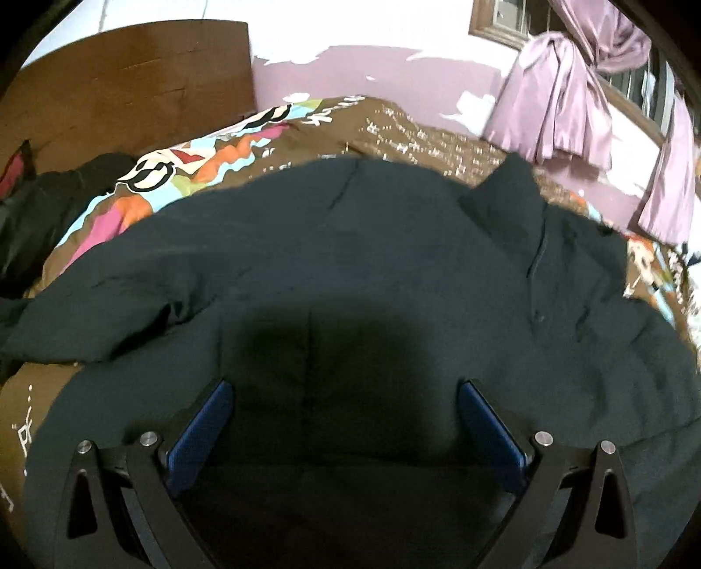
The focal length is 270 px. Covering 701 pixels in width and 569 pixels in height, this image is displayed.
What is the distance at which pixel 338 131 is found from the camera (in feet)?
1.639

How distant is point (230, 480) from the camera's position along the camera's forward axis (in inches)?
3.21

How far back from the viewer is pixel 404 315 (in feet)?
0.442

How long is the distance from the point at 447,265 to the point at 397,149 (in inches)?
11.18

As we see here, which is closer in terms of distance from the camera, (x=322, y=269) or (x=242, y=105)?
(x=322, y=269)

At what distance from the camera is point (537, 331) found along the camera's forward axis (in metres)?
0.152

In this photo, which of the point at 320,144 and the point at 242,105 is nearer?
the point at 320,144

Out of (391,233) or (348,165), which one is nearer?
(391,233)

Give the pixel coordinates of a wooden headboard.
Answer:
(123, 96)

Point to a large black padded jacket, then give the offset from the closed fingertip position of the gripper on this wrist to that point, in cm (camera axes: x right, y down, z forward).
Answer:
(373, 280), offset (1.3, -4.9, 1.6)

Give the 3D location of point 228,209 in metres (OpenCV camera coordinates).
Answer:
(-0.084, -0.067, 0.169)

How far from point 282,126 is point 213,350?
0.667 meters

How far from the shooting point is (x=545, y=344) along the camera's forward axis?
14.6 cm

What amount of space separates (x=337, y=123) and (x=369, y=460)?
641 mm

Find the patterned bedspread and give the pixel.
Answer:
(430, 145)

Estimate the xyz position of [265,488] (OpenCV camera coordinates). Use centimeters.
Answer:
(-3.1, 7.1, 8.2)

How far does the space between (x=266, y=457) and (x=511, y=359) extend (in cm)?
13.8

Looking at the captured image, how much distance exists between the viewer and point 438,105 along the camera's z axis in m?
0.700

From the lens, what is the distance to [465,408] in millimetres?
103

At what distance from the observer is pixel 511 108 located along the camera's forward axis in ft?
1.853
